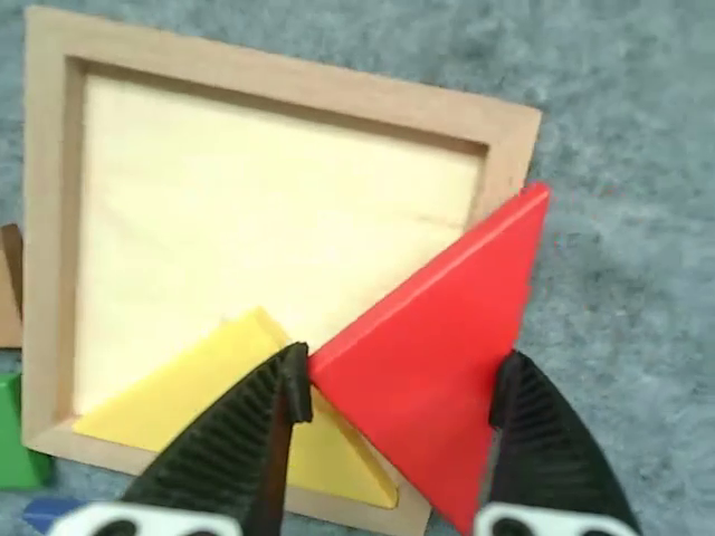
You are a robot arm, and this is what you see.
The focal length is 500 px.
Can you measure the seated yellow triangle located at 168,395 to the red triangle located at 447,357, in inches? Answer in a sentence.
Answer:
The distance of the seated yellow triangle located at 168,395 from the red triangle located at 447,357 is about 3.1in.
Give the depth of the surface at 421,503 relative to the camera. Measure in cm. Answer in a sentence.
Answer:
The surface at 421,503 lies at roughly 14.1cm from the camera.
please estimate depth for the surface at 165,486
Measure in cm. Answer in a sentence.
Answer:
In camera coordinates, the surface at 165,486 has a depth of 7.9cm.
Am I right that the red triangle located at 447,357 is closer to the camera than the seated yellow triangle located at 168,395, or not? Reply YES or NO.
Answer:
YES
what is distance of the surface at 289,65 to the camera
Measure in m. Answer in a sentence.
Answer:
The surface at 289,65 has a depth from the camera of 0.116m.
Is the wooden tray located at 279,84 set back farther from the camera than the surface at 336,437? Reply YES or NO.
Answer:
NO
